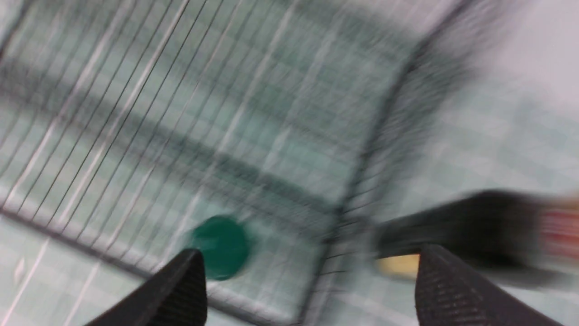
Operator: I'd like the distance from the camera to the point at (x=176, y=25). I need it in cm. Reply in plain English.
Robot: In this image, the depth of the point at (x=176, y=25) is roughly 42.0 centimetres.
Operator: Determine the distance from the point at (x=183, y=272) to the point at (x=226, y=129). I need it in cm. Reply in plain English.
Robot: A string stretched from the point at (x=183, y=272) to the point at (x=226, y=129) would measure 31.8 centimetres.
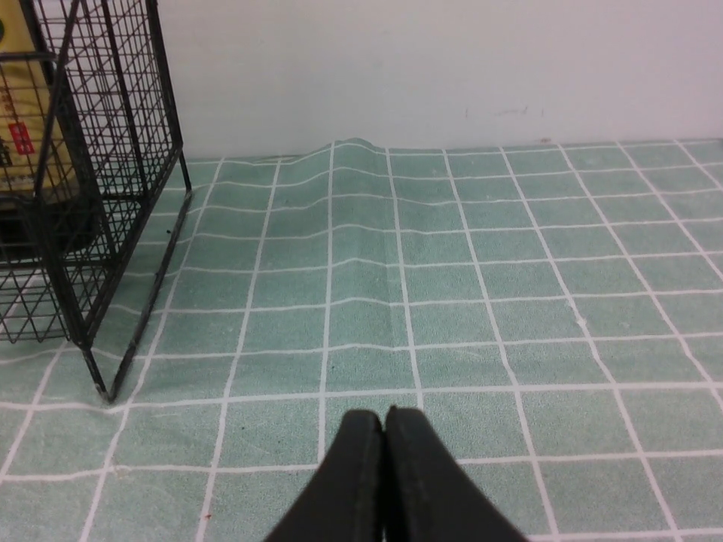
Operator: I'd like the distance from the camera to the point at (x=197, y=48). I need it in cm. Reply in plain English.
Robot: In this image, the depth of the point at (x=197, y=48) is roughly 55.0 centimetres.
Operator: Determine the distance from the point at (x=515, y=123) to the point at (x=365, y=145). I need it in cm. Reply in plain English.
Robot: A string stretched from the point at (x=515, y=123) to the point at (x=365, y=145) would measure 12.9 centimetres.
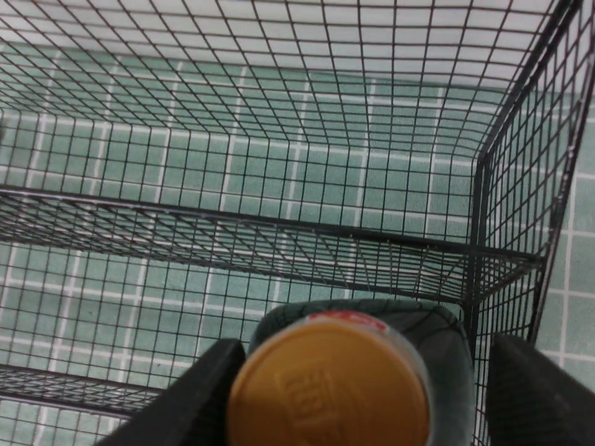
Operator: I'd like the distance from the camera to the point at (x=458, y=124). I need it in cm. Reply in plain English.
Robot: In this image, the depth of the point at (x=458, y=124) is roughly 39.9 centimetres.
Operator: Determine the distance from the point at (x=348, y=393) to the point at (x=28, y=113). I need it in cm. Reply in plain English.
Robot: A string stretched from the point at (x=348, y=393) to the point at (x=28, y=113) would measure 45.6 centimetres.
